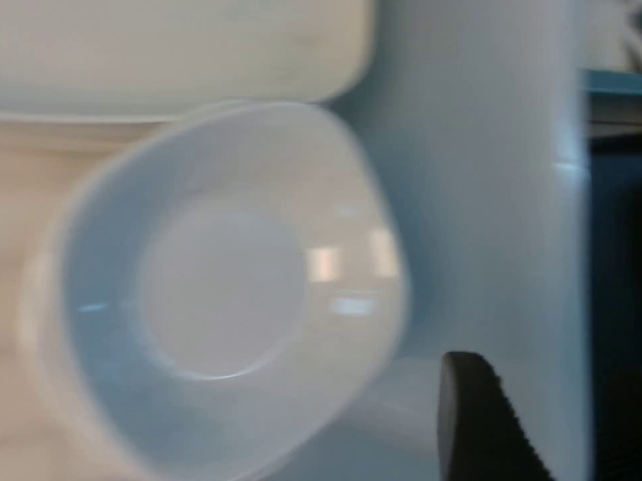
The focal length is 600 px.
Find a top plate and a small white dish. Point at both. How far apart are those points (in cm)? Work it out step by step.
Top plate: pixel (51, 61), depth ≈ 23.0 cm
Small white dish: pixel (215, 299), depth ≈ 23.8 cm
Difference across the image ≈ 10.9 cm
Depth difference = 23.8 - 23.0 = 0.8 cm
Straight-line distance = √(difference across the image² + depth difference²) = √(10.9² + 0.8²) = 10.9 cm
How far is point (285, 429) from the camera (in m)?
0.230
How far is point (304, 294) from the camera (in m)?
0.253
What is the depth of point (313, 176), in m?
0.244
